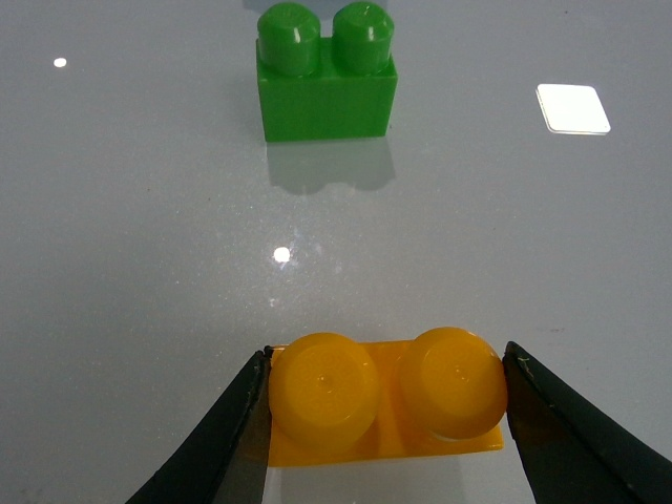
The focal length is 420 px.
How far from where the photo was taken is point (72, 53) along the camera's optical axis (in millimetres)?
248

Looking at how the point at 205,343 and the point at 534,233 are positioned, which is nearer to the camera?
the point at 205,343

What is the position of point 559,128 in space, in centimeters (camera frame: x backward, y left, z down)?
(-24.1, -12.9, -7.5)

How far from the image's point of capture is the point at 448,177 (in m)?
0.22

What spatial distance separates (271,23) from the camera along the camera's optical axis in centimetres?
17.4

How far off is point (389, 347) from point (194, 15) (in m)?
0.26

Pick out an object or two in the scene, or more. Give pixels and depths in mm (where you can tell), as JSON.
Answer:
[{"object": "green two-stud brick", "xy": [329, 78], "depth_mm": 186}, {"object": "yellow block", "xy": [382, 398]}]

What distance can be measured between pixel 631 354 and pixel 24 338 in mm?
252

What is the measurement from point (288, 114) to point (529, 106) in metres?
0.15

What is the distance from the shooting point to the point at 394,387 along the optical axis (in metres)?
0.11

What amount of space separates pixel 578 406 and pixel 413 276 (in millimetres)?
114

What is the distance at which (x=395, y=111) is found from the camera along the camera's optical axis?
0.24 metres

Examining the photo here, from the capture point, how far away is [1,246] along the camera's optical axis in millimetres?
185

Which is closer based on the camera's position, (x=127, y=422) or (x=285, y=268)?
(x=127, y=422)

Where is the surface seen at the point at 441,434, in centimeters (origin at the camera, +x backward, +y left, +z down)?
(-9.4, -2.4, 4.0)

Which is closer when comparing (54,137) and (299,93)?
(299,93)

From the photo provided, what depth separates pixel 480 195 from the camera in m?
0.21

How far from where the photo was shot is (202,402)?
159 mm
